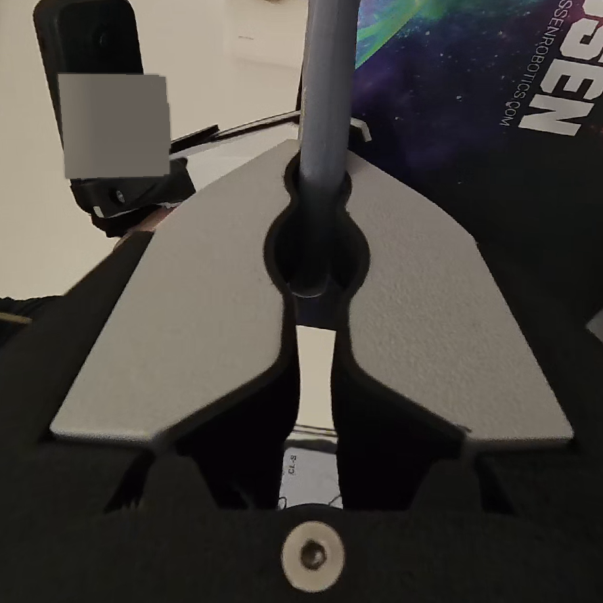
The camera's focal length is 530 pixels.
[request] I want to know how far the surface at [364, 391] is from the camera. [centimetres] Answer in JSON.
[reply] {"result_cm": 7.2}
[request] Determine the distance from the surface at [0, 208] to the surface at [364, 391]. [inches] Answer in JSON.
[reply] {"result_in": 80.3}
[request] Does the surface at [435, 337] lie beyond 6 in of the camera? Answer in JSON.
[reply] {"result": false}
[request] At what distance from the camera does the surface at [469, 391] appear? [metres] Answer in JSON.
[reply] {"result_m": 0.072}
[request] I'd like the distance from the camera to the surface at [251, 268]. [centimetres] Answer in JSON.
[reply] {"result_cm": 8.8}
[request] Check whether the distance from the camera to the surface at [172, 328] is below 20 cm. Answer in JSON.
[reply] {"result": true}
